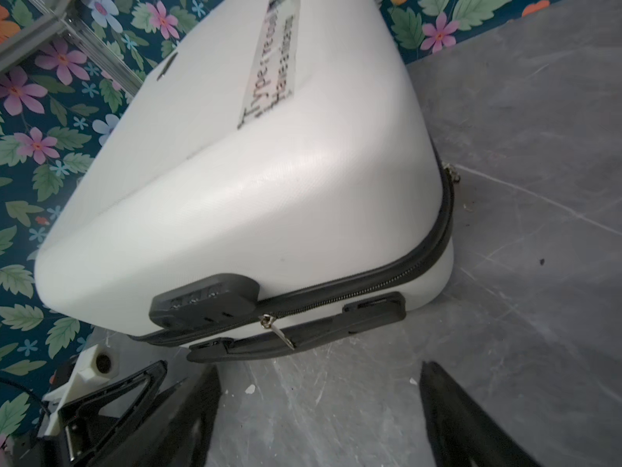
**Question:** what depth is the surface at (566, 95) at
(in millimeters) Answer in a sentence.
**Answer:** The camera's distance to the surface at (566, 95) comes out to 269 mm.

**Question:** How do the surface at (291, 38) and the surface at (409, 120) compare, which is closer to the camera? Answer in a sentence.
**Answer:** For the surface at (291, 38) versus the surface at (409, 120), closer to the camera is the surface at (409, 120).

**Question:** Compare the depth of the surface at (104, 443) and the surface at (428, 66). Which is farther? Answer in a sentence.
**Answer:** Of the pair the surface at (104, 443) and the surface at (428, 66), the one farther out is the surface at (428, 66).

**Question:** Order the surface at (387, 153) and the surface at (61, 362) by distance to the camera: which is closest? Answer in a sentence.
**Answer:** In this photo, of the surface at (387, 153) and the surface at (61, 362), the one closer to the camera is the surface at (387, 153).

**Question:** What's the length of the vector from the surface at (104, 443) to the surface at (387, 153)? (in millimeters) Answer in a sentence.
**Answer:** The surface at (104, 443) and the surface at (387, 153) sit about 285 mm from each other.

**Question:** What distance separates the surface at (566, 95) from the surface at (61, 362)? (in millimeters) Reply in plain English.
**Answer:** Straight-line distance, the surface at (566, 95) to the surface at (61, 362): 972 mm.

